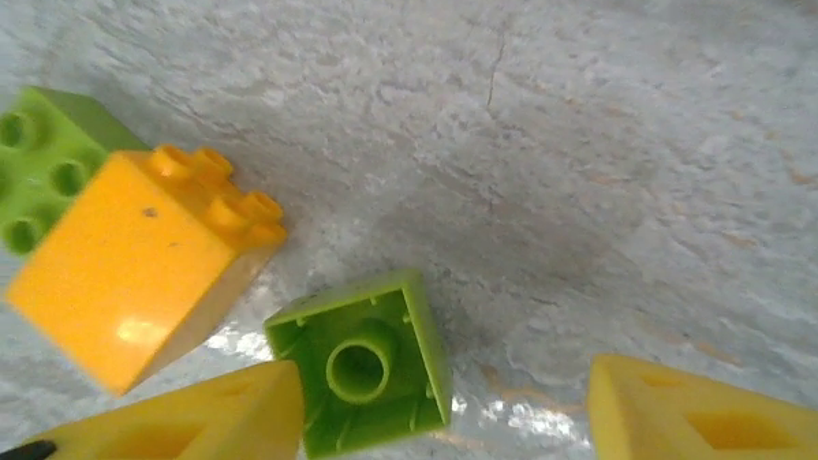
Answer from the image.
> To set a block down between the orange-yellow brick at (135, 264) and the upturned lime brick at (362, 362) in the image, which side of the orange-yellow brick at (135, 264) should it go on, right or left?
right
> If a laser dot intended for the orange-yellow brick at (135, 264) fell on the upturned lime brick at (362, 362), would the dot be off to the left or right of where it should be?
right
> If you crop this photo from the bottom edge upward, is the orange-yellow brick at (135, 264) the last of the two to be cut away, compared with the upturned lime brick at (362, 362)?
yes
